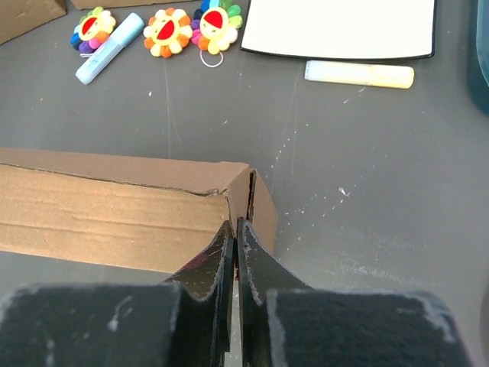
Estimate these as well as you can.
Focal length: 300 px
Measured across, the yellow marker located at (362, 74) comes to 23 mm.
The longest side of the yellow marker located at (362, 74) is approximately 116 mm.
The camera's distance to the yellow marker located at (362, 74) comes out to 333 mm.
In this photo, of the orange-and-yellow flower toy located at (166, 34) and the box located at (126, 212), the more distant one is the orange-and-yellow flower toy.
